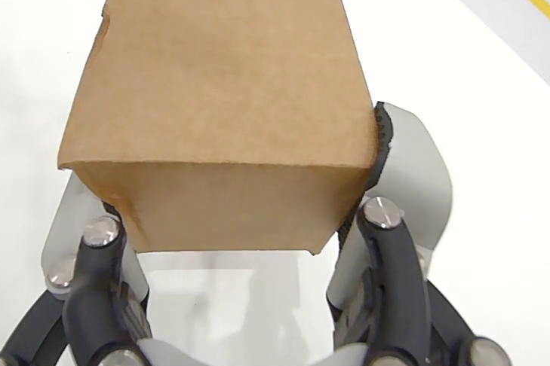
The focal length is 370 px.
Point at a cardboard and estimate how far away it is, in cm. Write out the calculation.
Location: (222, 122)
Endpoints: (73, 105), (375, 127)
Apparent size = √((375 - 73)² + (127 - 105)²) = 303 px
Real size ≈ 8.0 cm
Distance = focal length × real size / apparent size = 370 × 8.0 / 303 = 9.8 cm
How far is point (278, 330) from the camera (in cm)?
19.6
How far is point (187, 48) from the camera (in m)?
0.108
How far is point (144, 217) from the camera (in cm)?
10.7
